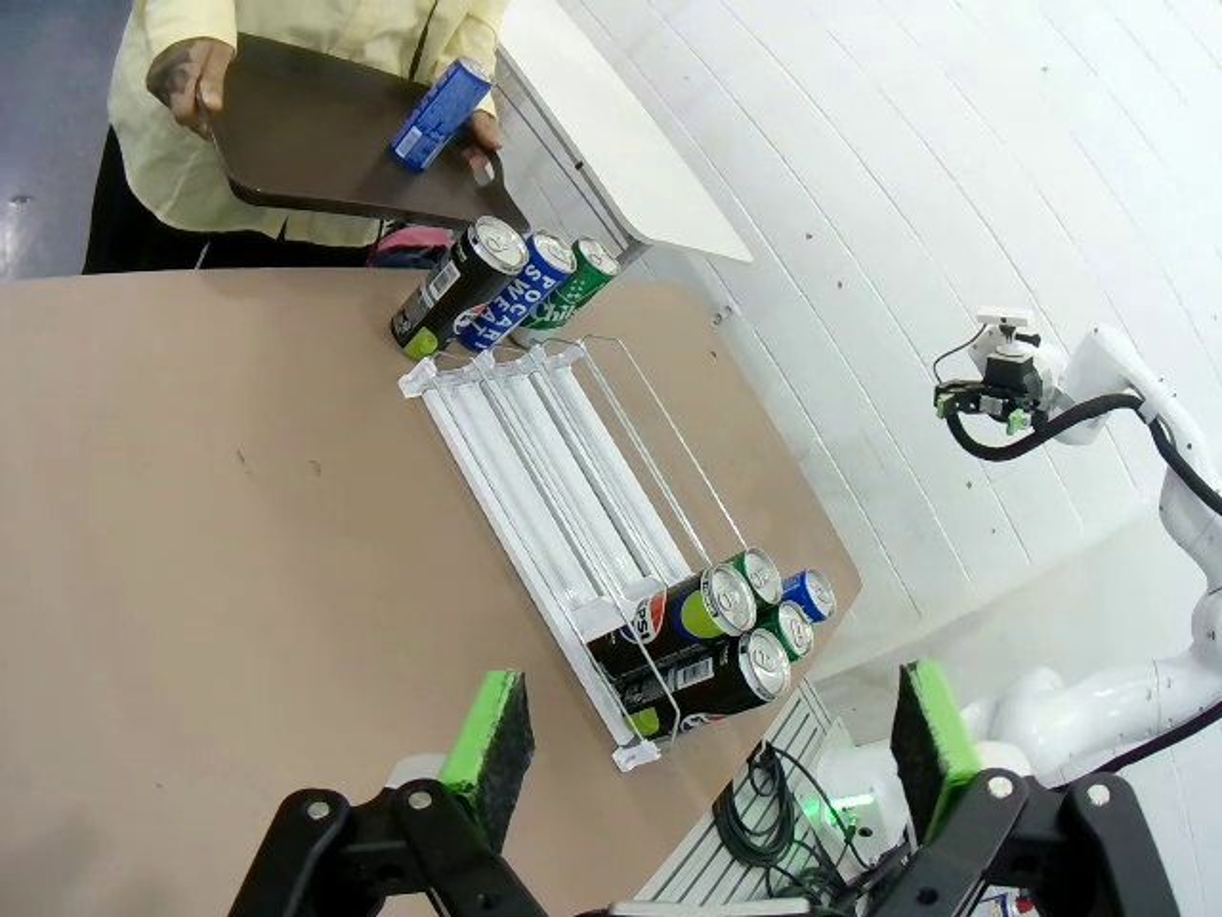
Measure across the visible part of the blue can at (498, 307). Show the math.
Physical span ≈ 13.3 cm
Opposite edges: (463, 343), (564, 242)
Apparent span = √((564 − 463)² + (343 − 242)²) = 143 px
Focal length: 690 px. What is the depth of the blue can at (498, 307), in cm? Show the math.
Depth = focal length × physical span / apparent span = 690 × 13.3 / 143 = 64.2 cm
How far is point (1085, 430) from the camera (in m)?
0.776
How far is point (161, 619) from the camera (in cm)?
33.9
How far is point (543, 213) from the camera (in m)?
2.442
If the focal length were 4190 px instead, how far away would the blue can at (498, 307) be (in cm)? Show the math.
Depth = focal length × physical span / apparent span = 4190 × 13.3 / 143 = 389.7 cm
